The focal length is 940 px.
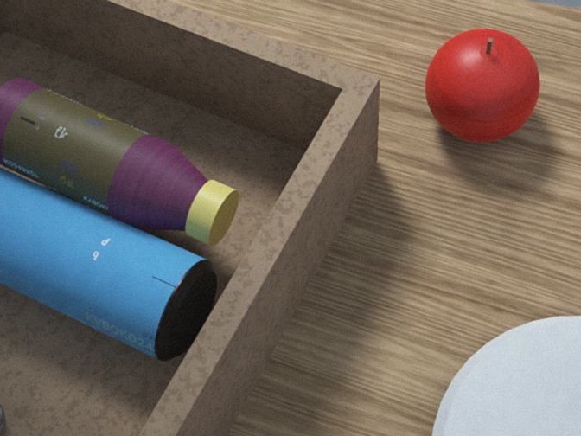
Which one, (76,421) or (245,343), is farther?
(76,421)

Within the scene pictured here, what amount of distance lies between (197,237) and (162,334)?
0.05 m

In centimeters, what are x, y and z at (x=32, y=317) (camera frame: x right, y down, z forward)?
(-13.3, 5.1, 48.8)

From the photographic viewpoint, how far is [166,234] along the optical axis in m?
0.51

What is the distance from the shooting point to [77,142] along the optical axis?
455 millimetres

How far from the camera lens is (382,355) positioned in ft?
1.54

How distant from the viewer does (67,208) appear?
461 mm

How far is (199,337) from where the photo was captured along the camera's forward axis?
39.9 centimetres

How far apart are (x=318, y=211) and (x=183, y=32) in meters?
0.12

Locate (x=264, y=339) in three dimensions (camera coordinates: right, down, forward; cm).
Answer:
(-1.2, 5.8, 45.0)

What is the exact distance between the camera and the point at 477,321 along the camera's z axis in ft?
1.55

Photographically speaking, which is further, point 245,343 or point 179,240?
point 179,240

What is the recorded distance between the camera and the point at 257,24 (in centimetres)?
57.6

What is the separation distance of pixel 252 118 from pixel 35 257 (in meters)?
0.14

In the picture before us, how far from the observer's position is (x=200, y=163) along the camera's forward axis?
1.728ft
